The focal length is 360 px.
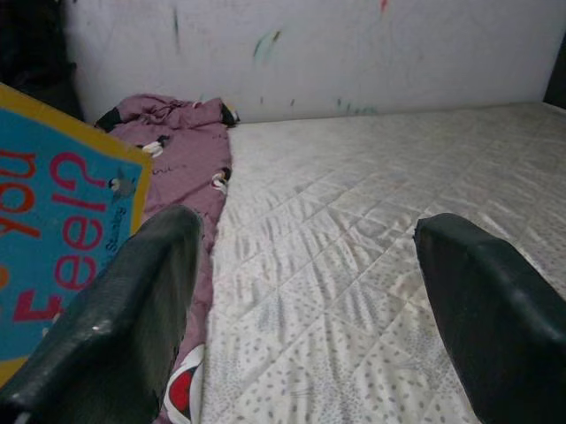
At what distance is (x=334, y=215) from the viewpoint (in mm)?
820

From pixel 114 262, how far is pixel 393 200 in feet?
2.800

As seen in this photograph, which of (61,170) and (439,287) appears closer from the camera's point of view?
(439,287)

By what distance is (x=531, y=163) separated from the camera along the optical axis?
101.7 cm

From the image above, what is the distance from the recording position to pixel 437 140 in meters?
1.193

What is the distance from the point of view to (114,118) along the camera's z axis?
4.183 feet

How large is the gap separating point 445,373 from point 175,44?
127.6 cm

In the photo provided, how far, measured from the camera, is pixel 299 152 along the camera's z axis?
1142 millimetres

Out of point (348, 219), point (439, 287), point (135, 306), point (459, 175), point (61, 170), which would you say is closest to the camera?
point (135, 306)

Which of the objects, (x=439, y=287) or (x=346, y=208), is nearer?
(x=439, y=287)

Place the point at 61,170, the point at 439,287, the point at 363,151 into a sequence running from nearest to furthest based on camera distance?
the point at 439,287 → the point at 61,170 → the point at 363,151

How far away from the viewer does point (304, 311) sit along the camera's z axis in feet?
1.910

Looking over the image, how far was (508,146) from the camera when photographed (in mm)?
1130

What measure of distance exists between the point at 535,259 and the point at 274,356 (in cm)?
51.9

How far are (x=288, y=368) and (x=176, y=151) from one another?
784mm

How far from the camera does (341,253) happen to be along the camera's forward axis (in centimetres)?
70.2

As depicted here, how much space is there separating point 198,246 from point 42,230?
176 millimetres

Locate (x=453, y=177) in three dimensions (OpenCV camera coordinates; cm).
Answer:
(45.2, -8.5, 96.2)

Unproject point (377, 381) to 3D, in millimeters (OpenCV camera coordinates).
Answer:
(122, 229, 475)

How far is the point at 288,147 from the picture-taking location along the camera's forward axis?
1175 mm

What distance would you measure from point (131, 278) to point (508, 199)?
0.971 meters

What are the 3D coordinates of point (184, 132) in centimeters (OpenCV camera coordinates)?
(-33.9, -25.6, 120.6)

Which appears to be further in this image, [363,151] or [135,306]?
[363,151]
